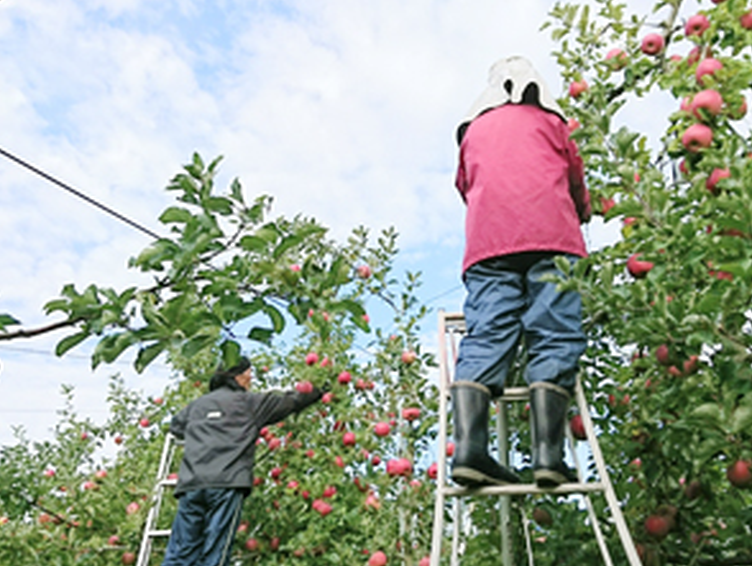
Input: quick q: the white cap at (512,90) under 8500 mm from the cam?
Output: yes
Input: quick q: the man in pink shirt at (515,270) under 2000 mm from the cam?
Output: no
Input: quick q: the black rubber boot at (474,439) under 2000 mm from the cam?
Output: no
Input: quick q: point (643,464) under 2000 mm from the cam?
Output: no
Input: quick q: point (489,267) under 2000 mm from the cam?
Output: no
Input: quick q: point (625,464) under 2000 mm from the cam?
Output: no
